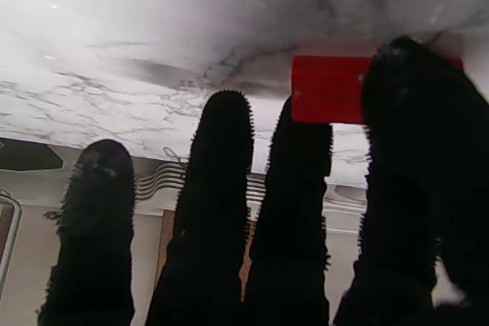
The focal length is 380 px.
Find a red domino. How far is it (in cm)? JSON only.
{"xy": [326, 88], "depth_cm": 9.5}
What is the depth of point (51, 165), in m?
0.442
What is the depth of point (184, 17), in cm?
8.8
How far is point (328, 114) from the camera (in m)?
0.100
